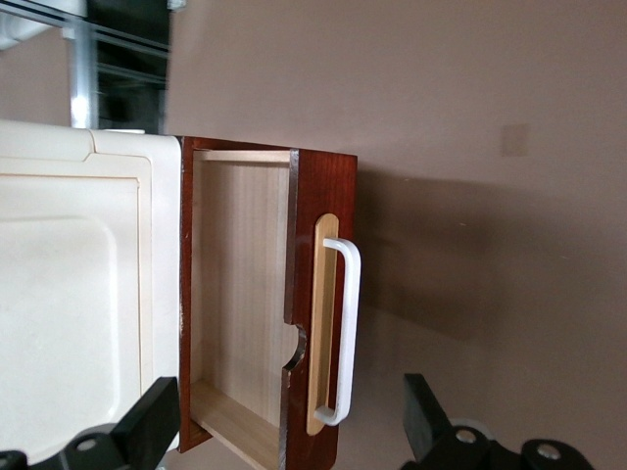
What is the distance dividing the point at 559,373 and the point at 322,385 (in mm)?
211

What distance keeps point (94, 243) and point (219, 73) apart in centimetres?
42.8

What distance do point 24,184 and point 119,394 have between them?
0.688 ft

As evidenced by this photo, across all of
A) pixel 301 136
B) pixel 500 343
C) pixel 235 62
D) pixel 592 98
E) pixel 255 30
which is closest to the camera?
pixel 592 98

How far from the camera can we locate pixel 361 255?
47.4cm

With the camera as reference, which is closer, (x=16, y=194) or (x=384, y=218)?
(x=16, y=194)

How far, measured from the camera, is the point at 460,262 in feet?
1.272

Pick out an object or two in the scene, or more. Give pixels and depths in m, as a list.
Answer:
- white bar handle (349, 322): 0.314 m
- white cabinet (70, 293): 0.315 m

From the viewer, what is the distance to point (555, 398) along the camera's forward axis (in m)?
0.340

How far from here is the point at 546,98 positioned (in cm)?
32.1

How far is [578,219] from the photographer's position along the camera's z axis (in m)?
0.315

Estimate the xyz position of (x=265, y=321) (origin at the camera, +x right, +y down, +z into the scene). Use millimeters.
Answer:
(-58, 93, 436)

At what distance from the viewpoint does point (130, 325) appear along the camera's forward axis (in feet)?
1.173

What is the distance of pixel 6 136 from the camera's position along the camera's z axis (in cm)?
26.6

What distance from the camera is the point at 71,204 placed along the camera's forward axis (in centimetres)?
30.2

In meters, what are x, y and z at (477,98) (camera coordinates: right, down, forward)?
(0.153, -0.135, 0.360)

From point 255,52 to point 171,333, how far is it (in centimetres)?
42.6

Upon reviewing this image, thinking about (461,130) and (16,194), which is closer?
(16,194)
